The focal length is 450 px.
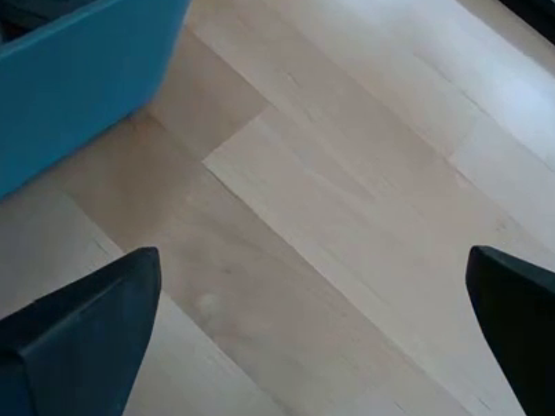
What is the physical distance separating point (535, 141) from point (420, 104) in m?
0.072

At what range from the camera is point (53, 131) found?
0.138 meters

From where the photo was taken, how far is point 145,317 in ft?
0.316

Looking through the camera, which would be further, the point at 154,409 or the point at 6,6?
the point at 154,409

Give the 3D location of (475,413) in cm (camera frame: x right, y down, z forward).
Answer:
(7.7, 8.0, 17.5)

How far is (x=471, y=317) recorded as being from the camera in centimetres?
19.2

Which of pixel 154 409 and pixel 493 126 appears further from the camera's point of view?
pixel 493 126

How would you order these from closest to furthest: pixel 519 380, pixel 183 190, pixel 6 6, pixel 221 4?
1. pixel 519 380
2. pixel 6 6
3. pixel 183 190
4. pixel 221 4

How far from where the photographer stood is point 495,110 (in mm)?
250

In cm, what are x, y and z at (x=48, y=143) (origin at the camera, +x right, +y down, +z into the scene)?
(-7.4, -2.1, 14.4)

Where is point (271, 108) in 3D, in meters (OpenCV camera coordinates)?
(-0.003, -0.047, 0.209)

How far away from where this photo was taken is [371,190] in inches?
8.08

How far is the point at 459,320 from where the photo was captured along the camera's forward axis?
0.190 m

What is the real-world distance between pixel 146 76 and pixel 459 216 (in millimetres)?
152

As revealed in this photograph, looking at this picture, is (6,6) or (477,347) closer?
(6,6)

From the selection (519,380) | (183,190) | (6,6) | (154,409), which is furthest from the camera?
(183,190)

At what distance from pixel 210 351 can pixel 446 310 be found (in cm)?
10.1

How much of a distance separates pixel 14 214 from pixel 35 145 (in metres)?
0.036

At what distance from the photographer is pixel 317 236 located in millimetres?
188

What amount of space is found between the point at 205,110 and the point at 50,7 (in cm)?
8.4

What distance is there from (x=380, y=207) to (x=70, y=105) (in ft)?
0.434

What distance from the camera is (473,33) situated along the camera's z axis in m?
0.274

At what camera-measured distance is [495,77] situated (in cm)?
26.3
